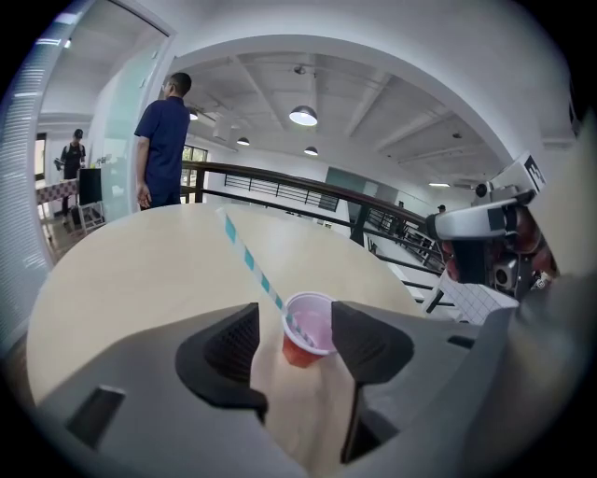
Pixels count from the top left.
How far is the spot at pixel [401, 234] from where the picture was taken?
About 440 cm.
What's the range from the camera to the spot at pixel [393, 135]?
About 371 cm.
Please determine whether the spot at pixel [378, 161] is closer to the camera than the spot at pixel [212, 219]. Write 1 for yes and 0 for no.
0
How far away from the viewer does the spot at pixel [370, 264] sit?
About 45 cm.
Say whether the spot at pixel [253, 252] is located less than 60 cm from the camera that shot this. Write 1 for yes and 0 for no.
1
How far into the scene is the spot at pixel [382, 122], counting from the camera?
About 338 cm.
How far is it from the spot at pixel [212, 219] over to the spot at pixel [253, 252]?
About 27 cm.
